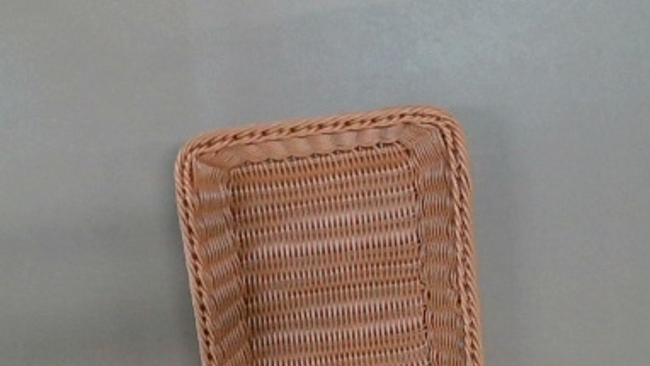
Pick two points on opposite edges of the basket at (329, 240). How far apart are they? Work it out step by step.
Actual size ≈ 23.1 cm
Edges: (198, 324), (475, 289)
Apparent size = √((475 − 198)² + (324 − 289)²) = 279 px
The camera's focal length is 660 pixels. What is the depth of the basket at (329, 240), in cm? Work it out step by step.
Distance = focal length × actual size / apparent size = 660 × 23.1 / 279 = 54.6 cm
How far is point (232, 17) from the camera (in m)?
0.561
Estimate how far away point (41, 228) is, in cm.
59.3
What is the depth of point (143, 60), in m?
0.568
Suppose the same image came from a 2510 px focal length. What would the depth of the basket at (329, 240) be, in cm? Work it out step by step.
Distance = focal length × actual size / apparent size = 2510 × 23.1 / 279 = 207.8 cm
